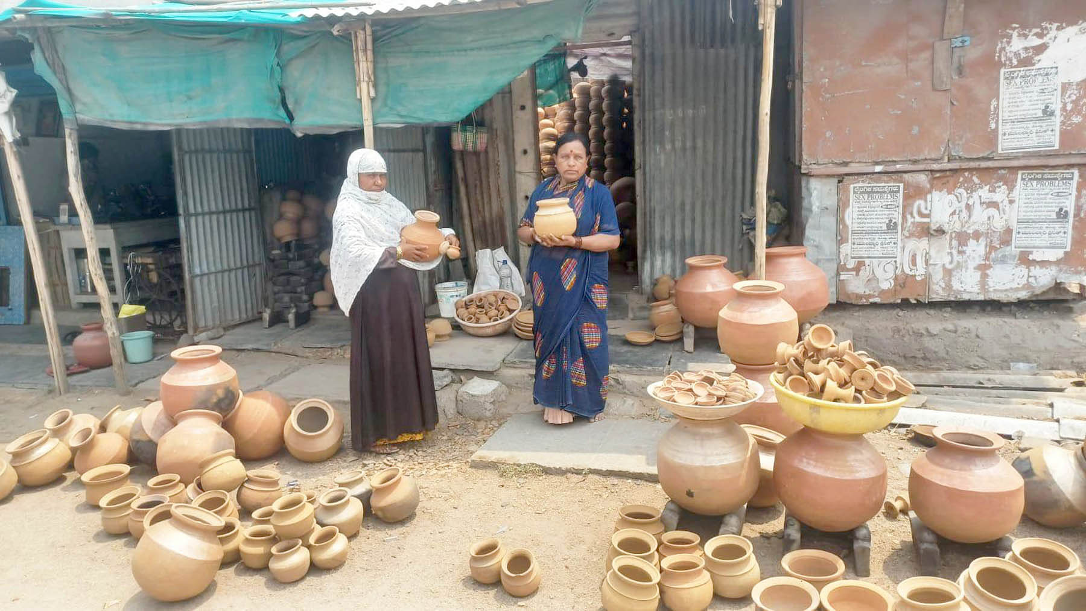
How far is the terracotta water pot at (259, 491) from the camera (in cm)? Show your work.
Opposite edges: (237, 491), (282, 491)
Real size ≈ 24.2 cm
Size in pixels = 282 - 237 = 45 px
Focal length ≈ 730 px
Depth = focal length · real size / size in pixels = 730 · 24.2 / 45 = 392.6 cm
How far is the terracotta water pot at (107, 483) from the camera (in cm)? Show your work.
Opposite edges: (84, 492), (130, 469)
Real size ≈ 29.6 cm
Size in pixels = √((130 - 84)² + (492 - 469)²) = 51 px
Depth = focal length · real size / size in pixels = 730 · 29.6 / 51 = 423.7 cm
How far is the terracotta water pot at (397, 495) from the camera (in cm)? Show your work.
Opposite edges: (394, 467), (394, 523)
Real size ≈ 29.3 cm
Size in pixels = 523 - 467 = 56 px
Depth = focal length · real size / size in pixels = 730 · 29.3 / 56 = 381.9 cm
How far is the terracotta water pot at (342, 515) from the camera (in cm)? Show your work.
Opposite edges: (346, 488), (346, 536)
Real size ≈ 23.7 cm
Size in pixels = 536 - 488 = 48 px
Depth = focal length · real size / size in pixels = 730 · 23.7 / 48 = 360.4 cm
